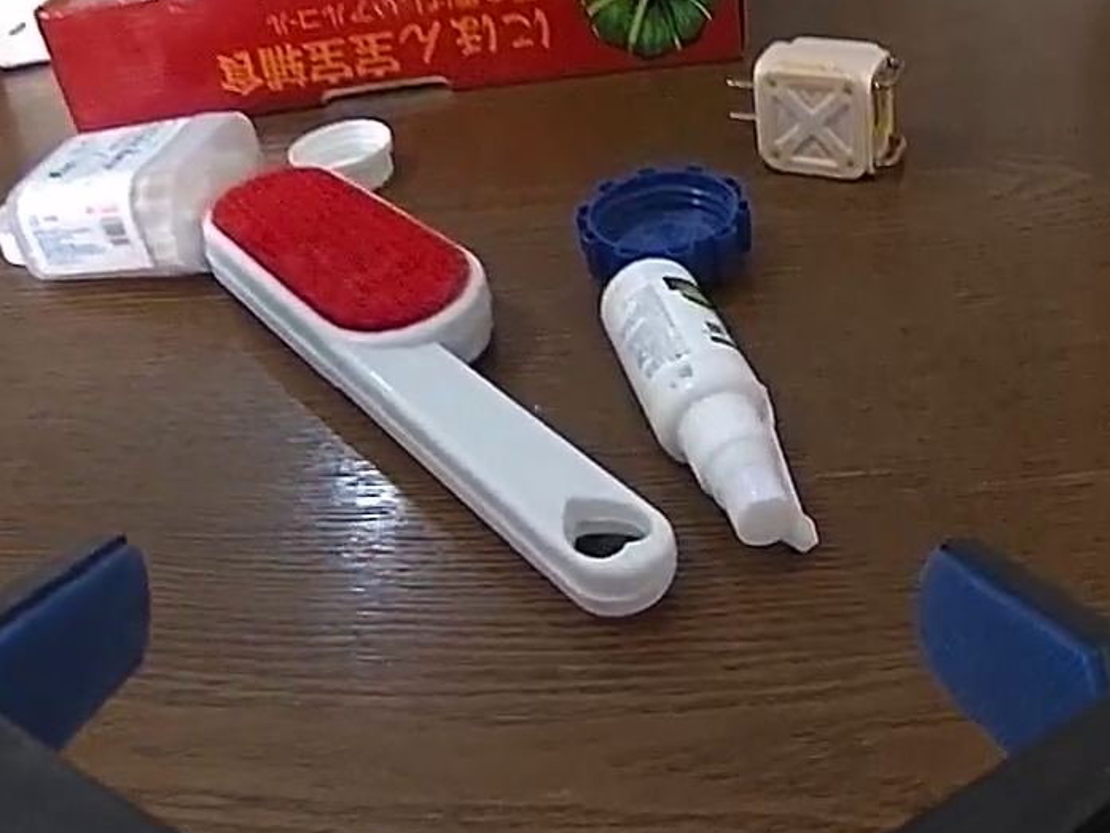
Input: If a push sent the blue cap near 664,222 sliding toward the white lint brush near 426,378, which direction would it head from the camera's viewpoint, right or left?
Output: Left
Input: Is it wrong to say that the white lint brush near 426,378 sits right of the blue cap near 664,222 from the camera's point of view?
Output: Yes
